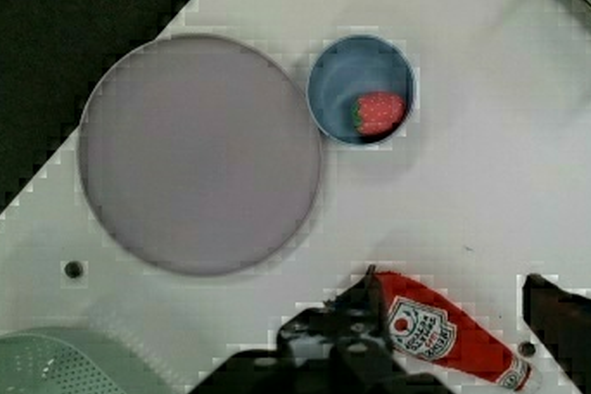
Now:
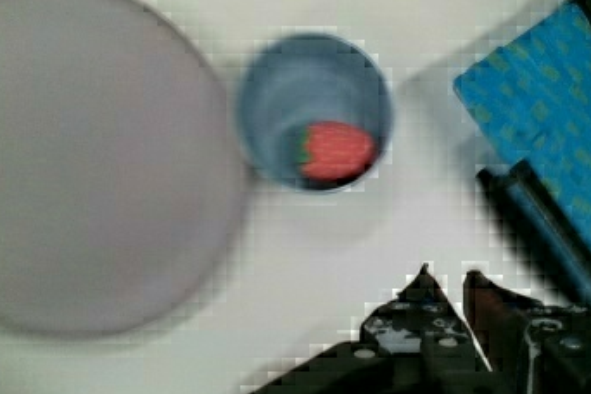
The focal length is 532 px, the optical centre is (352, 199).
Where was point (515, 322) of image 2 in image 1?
on the gripper
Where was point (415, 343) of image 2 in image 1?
on the gripper
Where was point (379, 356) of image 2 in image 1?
on the gripper
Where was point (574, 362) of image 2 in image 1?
on the gripper
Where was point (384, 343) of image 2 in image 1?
on the gripper
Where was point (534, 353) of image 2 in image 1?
on the gripper
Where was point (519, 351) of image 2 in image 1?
on the gripper
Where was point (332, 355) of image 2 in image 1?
on the gripper
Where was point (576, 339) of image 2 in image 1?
on the gripper
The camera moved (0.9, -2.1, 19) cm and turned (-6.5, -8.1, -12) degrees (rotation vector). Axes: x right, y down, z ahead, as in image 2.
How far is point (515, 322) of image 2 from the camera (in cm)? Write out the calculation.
In image 1: it moves with the camera, so can't triangulate
Depth ≈ 13.0 cm
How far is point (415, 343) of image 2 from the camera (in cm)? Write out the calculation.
In image 1: it moves with the camera, so can't triangulate
Depth ≈ 11.6 cm
